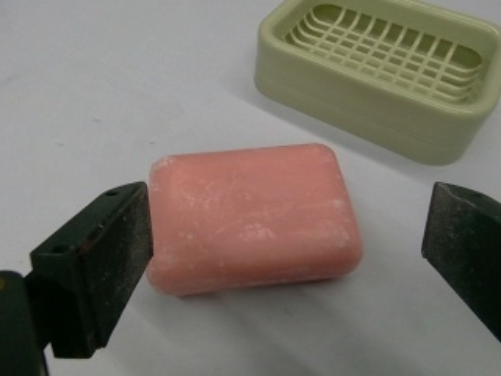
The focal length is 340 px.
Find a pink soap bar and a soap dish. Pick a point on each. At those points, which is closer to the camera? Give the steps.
Pink soap bar: at (254, 223), depth ≈ 12.0 cm
Soap dish: at (390, 66), depth ≈ 18.7 cm
Compare the depths: 12.0 < 18.7
Closer to the camera: pink soap bar
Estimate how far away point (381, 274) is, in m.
0.140
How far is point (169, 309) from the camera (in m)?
0.132
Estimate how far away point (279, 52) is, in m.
0.171
